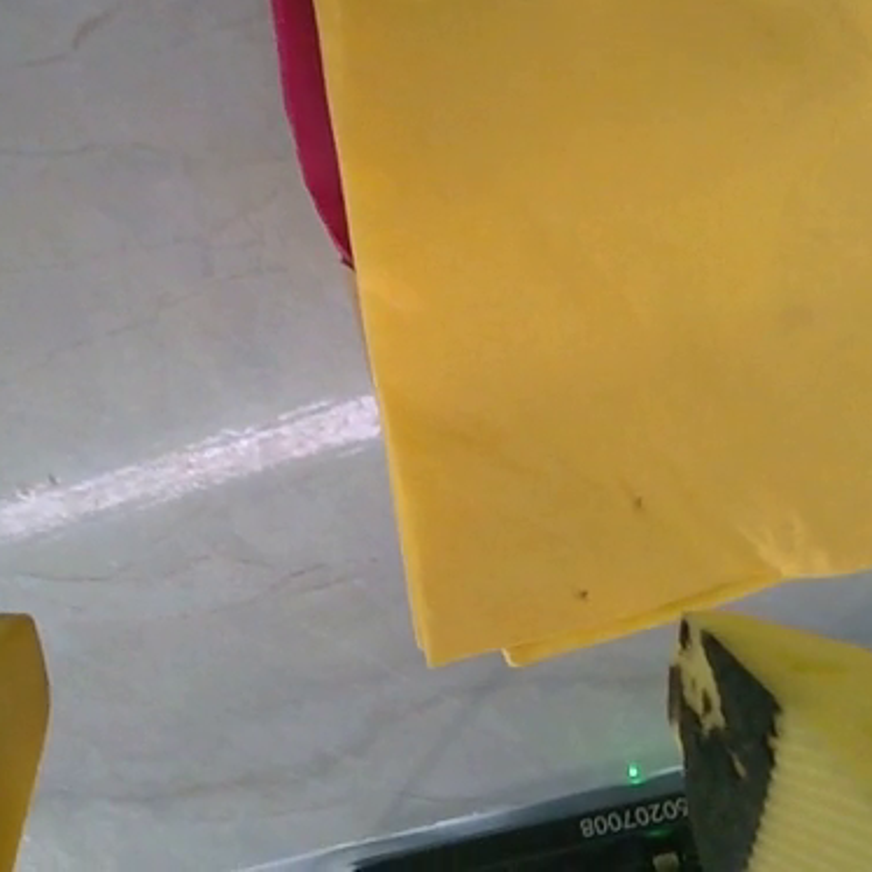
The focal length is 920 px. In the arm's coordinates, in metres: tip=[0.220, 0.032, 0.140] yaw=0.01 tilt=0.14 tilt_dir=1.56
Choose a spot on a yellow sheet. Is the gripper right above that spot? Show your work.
Yellow sheet: at (712, 45)
Where the gripper would land: (349, 292)
Offset right in the image: about 0.059 m
Offset up in the image: about 0.056 m
Image right, in the arm's axes = (cos(yaw), sin(yaw)) = (cos(0.01), sin(0.01)) = (1.000, 0.010)
Image up, in the arm's axes = (-sin(yaw), cos(yaw)) = (-0.010, 1.000)
Move = offset right * image right + offset up * image up = 0.059 * (1.000, 0.010) + 0.056 * (-0.010, 1.000) = (0.058, 0.057) m
Goal = tip + move = (0.220, 0.032) + (0.058, 0.057) = (0.278, 0.089) m
Distance to move = sqrt(0.058^2 + 0.057^2) = 0.081 m
Lined up (within 0.02 m)? 0.081 >= 0.02, so no
